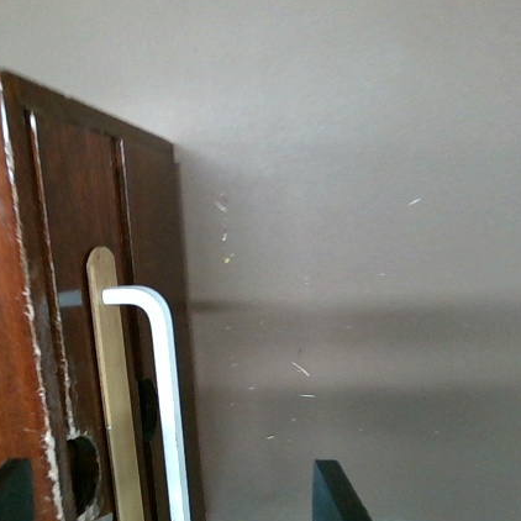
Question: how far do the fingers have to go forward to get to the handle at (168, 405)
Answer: Measured along the approach axis, the fingertips are short of the handle at (168, 405) by 70mm.

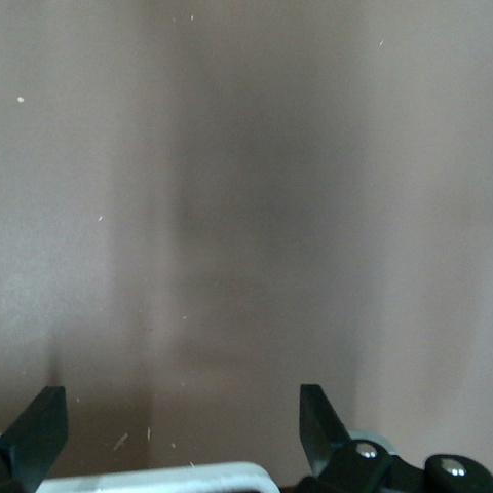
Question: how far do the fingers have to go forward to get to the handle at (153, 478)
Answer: Measured along the approach axis, the fingertips are short of the handle at (153, 478) by 27mm.

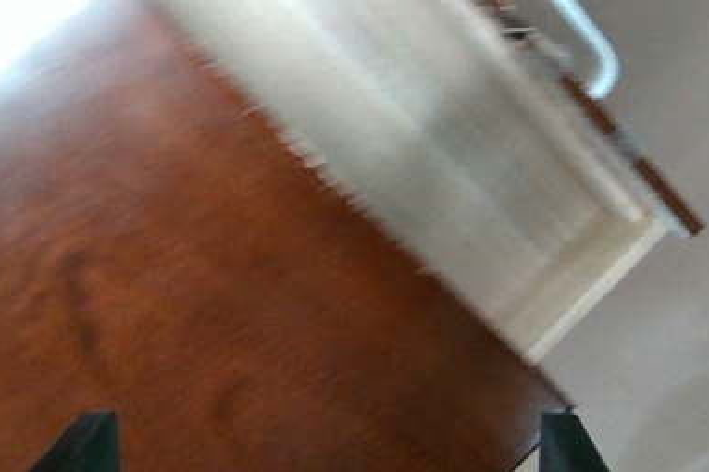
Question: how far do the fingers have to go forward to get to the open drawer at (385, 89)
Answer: Measured along the approach axis, the fingertips are short of the open drawer at (385, 89) by 240mm.

